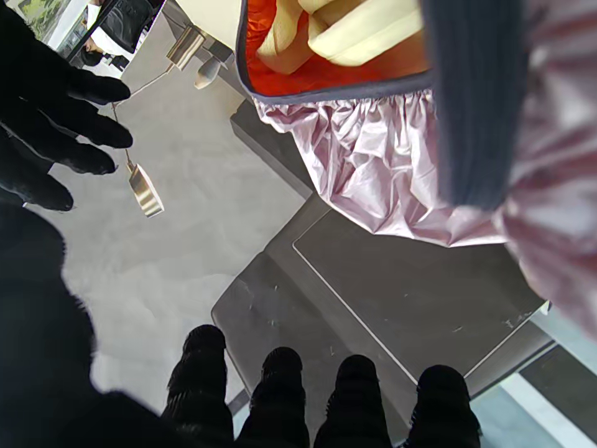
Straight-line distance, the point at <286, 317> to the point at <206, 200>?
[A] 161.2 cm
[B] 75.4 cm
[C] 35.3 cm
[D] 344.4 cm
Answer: C
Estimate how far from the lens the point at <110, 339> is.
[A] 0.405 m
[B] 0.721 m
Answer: B
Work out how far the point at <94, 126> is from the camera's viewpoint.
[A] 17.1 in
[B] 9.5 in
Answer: B
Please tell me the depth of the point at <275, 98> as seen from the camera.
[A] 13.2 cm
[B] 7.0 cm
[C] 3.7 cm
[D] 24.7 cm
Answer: D
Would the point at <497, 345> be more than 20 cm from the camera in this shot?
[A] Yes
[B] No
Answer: A
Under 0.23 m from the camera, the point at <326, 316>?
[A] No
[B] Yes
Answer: A
